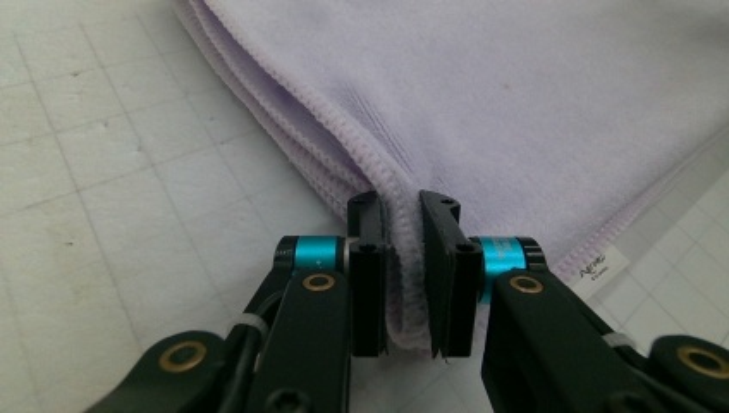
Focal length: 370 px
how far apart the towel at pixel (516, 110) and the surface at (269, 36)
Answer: Somewhere around 10 centimeters.
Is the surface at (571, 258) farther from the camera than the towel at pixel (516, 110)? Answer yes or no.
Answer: no
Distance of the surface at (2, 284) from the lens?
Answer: 9 centimeters or so.
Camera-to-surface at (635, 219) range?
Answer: About 14 centimeters.
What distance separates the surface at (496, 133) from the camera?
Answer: I'd estimate 14 centimeters.
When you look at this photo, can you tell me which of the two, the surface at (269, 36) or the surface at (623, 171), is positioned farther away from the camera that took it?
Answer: The surface at (623, 171), I'd say.
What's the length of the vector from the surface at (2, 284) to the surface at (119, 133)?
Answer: ~5 centimeters
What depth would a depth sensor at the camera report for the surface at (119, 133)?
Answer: About 12 centimeters from the camera.
